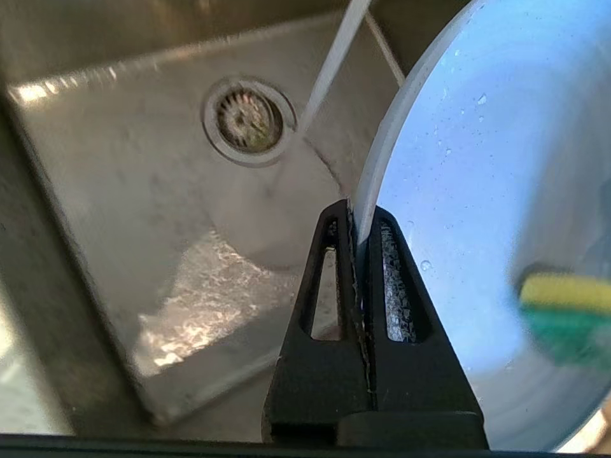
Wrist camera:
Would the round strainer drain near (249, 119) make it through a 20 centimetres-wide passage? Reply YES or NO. YES.
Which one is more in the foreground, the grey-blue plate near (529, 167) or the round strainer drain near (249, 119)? grey-blue plate
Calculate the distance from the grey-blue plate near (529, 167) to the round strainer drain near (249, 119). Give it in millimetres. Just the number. 396
